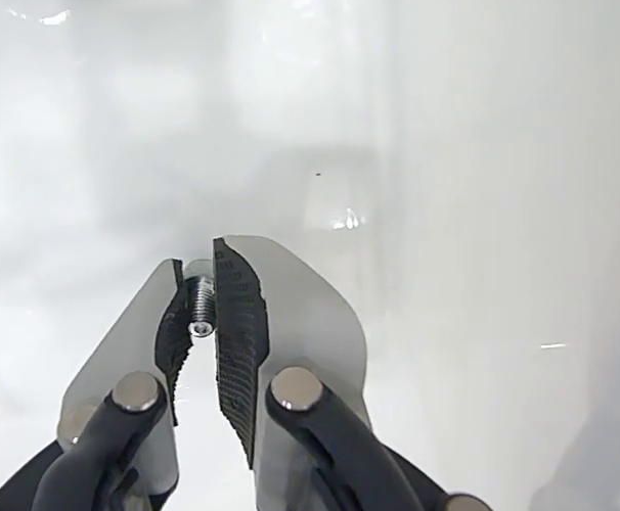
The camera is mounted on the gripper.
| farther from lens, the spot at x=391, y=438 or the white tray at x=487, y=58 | spot at x=391, y=438 |
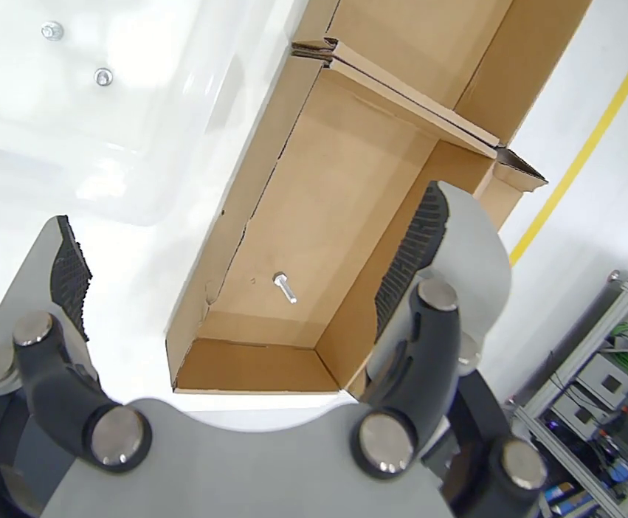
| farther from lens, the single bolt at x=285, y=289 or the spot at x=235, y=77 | single bolt at x=285, y=289 |
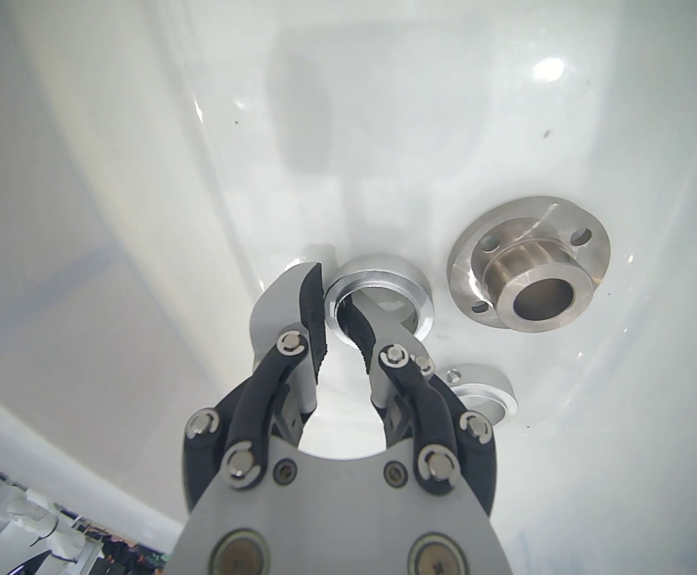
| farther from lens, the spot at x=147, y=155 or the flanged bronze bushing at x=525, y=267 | spot at x=147, y=155 |
